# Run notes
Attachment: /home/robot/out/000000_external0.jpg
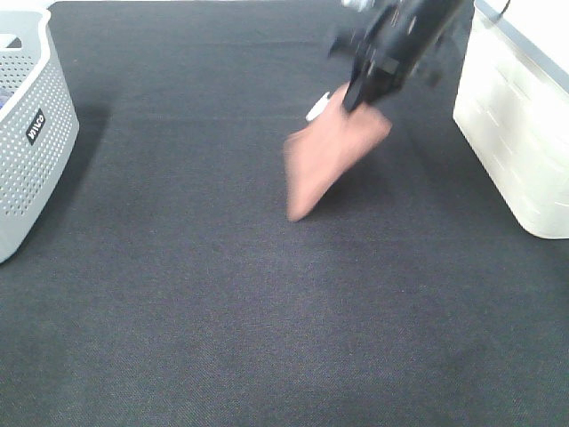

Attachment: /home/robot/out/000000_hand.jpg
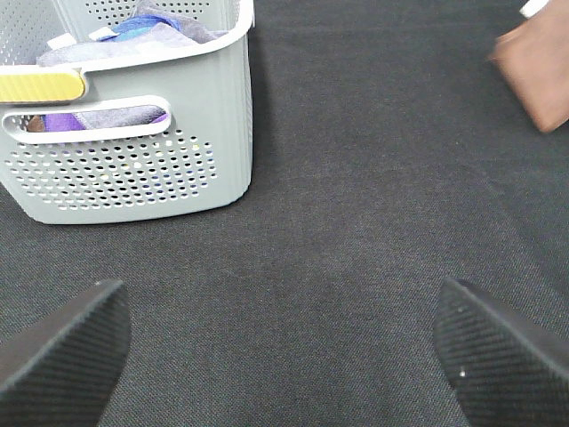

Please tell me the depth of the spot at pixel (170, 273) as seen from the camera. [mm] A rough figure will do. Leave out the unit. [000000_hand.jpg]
390
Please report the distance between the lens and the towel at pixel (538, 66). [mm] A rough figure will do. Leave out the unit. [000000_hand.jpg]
486
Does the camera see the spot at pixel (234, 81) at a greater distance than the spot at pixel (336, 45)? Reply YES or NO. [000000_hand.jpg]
NO
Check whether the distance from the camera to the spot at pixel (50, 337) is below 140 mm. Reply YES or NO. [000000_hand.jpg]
YES
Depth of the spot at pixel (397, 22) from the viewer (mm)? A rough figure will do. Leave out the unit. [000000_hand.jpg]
650
